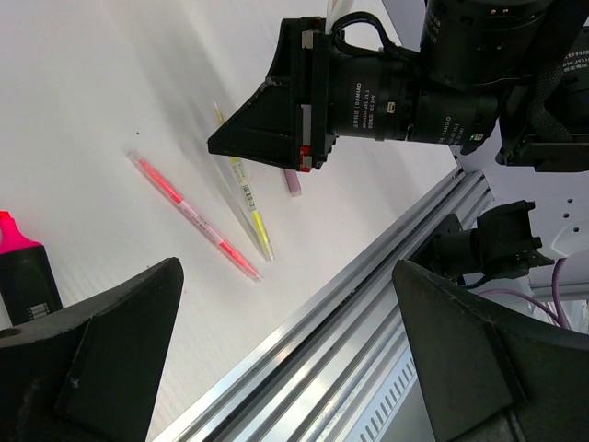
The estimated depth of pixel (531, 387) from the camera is 0.068m.
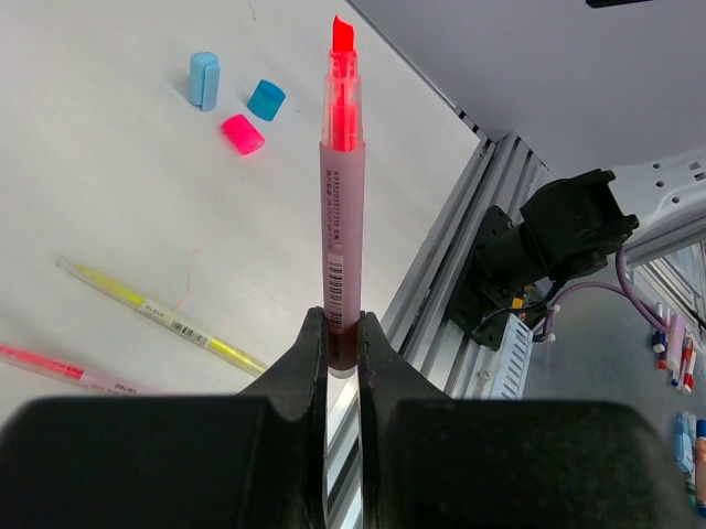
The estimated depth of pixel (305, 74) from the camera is 0.467m.
